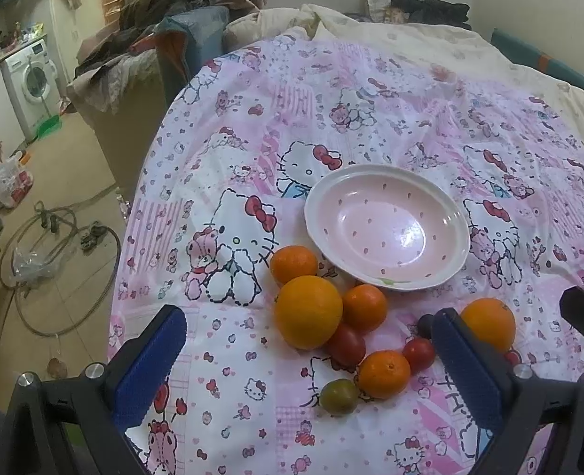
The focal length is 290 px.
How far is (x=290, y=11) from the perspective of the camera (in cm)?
80.3

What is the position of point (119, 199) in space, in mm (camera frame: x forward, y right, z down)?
(1065, -731, -151)

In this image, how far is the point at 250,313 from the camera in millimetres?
254

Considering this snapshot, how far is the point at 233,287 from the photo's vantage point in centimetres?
26.4

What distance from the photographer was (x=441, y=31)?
97.9 centimetres

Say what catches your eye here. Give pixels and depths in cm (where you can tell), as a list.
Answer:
- washing machine (34, 84)
- green tomato (339, 397): 19.3 cm
- pink strawberry-print plate (386, 230): 34.0 cm

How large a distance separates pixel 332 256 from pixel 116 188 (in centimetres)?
119.5

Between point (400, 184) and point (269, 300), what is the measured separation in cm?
24.1

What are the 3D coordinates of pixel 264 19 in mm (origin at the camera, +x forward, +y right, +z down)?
(745, -102, -706)

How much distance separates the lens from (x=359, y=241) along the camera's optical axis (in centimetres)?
32.8

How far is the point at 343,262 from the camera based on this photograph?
0.286 meters

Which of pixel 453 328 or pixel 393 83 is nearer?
pixel 453 328

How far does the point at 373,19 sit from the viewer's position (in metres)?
1.213

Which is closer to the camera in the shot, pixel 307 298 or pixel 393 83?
pixel 307 298

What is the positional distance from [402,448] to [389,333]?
11.2cm

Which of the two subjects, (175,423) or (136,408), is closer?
(136,408)

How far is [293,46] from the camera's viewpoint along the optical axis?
653 millimetres

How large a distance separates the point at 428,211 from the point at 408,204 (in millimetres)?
29
